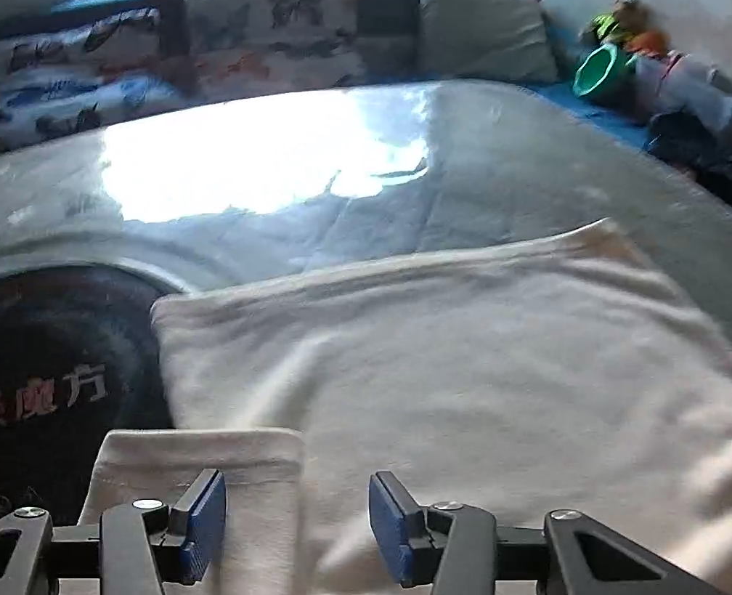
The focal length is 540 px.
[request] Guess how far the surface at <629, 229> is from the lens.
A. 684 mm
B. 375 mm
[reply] B.
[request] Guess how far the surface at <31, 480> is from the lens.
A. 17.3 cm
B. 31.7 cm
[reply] A.
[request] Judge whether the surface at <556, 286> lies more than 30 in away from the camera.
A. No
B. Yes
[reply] A.
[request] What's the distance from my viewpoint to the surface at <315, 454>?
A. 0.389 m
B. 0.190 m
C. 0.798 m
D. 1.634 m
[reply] B.
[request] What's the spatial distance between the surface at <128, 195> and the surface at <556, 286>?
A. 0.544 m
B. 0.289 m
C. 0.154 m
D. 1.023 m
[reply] B.
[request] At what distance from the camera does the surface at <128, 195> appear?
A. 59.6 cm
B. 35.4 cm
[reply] B.
